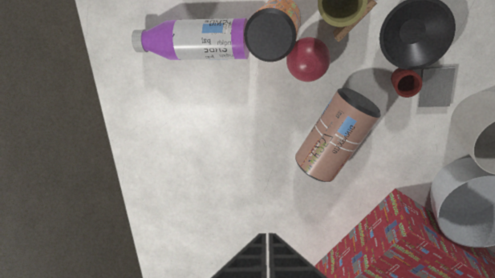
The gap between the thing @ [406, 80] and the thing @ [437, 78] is 7mm.
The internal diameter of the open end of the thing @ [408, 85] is 27mm.
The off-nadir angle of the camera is 28 degrees.
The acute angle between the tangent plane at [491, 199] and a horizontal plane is 1 degree.
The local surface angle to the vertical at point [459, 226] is 8 degrees.
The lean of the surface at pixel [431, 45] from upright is 49 degrees.
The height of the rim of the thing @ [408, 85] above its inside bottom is 32mm.
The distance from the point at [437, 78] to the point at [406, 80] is 38mm.
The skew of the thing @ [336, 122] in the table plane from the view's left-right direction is 64 degrees.
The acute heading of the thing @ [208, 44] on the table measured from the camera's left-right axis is 3 degrees.
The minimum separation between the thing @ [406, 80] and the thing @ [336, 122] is 30mm.
